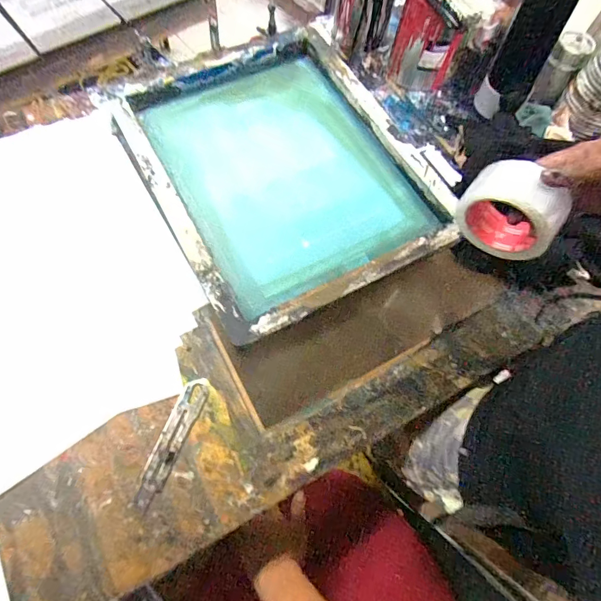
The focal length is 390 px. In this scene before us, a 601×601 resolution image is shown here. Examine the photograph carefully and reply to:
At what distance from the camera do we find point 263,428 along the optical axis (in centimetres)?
49.6

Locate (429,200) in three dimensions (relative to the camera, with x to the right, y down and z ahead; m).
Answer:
(0.207, -0.162, 0.632)

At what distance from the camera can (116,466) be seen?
468 millimetres

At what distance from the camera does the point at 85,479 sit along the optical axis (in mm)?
460

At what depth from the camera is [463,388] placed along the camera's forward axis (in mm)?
538

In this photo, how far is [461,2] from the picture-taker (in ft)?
1.871

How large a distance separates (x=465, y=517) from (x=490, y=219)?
37.6cm

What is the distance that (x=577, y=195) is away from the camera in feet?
1.282

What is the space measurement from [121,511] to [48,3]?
1634mm

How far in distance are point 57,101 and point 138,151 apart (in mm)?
227

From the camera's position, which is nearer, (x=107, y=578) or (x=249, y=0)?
(x=107, y=578)

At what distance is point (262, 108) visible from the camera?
672mm

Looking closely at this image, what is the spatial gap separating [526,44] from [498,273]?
0.394 metres

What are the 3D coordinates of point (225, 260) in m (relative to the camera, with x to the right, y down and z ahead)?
(-0.109, -0.058, 0.566)

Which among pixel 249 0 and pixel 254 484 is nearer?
pixel 254 484

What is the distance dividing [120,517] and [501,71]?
2.828 ft

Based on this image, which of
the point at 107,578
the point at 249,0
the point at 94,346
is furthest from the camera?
the point at 249,0

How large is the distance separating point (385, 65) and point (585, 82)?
0.334 meters

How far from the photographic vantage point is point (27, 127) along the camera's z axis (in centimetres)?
65.8

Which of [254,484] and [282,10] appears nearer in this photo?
[254,484]

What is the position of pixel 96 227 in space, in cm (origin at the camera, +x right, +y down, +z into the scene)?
(-36.7, -13.1, 69.7)

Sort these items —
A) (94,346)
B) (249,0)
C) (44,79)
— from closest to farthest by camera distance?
(94,346)
(44,79)
(249,0)

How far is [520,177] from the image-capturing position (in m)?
0.412
